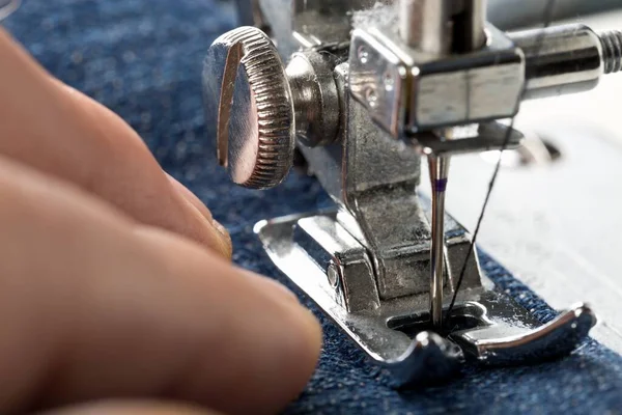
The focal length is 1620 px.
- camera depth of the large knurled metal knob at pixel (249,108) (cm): 14.1
